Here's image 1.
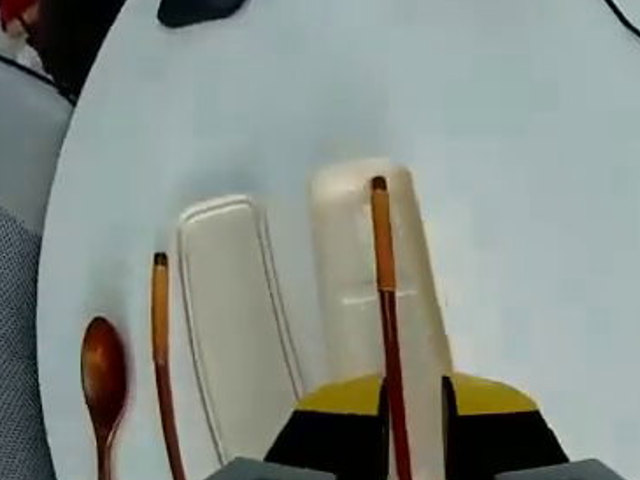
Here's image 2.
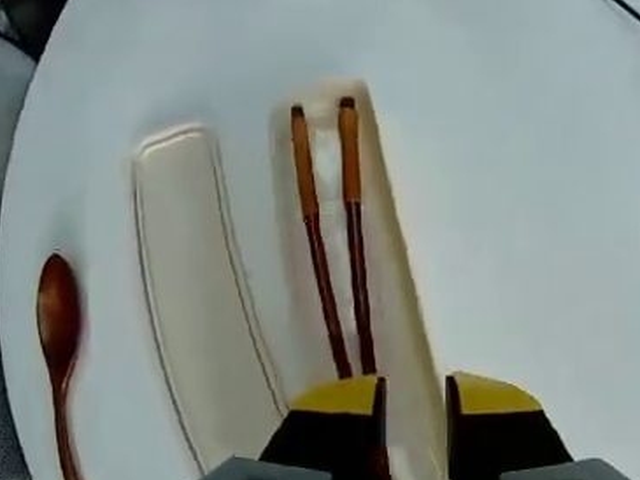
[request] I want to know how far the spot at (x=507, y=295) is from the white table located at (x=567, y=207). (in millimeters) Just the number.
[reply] 66
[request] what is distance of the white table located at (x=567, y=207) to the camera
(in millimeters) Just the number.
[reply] 175
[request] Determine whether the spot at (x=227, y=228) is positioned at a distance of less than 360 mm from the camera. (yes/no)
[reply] yes
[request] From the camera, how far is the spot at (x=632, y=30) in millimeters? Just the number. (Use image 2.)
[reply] 220
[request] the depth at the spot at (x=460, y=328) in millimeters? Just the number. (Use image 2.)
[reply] 162
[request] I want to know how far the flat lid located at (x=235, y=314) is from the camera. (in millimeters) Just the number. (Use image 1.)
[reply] 189
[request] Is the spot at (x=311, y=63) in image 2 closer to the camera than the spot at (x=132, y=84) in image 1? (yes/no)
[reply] yes
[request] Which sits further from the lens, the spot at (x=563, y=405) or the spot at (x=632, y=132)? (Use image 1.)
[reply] spot at (x=632, y=132)
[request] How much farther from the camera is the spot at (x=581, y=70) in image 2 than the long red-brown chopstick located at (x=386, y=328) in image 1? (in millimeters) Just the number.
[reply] 31
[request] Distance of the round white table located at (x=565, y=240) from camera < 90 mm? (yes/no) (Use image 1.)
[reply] no
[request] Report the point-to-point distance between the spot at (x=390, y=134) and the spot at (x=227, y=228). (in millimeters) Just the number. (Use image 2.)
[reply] 100
